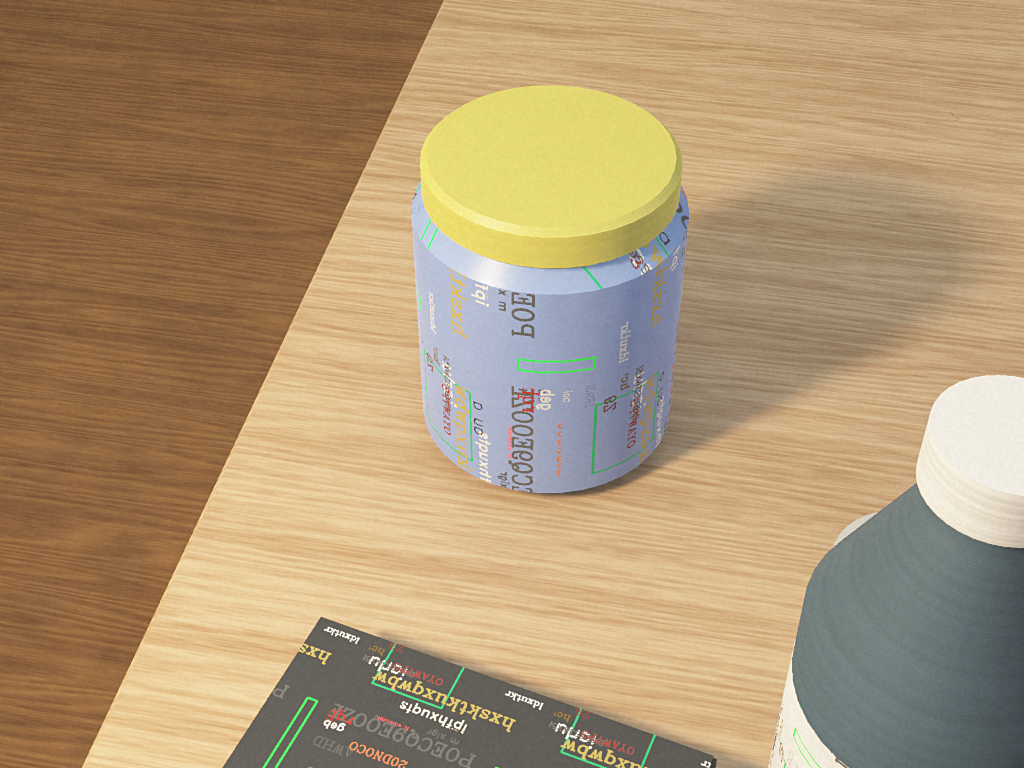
For this image, determine the depth of the point at x=135, y=393. I need it in inches. Round it. 65 in.
For this image, determine the depth of the point at x=462, y=341. I need it in inches. Round it. 18 in.
For this image, determine the depth of the jar at pixel x=548, y=285. I need it in inches. Round it. 17 in.
For this image, determine the depth of the point at x=65, y=62. I need it in inches. Round it. 85 in.
For this image, determine the depth of the point at x=68, y=97. I need it in inches. Round it. 83 in.
For this image, determine the depth of the point at x=269, y=720. I need it in inches. Round it. 16 in.
What depth does the camera see the point at x=43, y=146 at (inches)? Round it. 79 in.
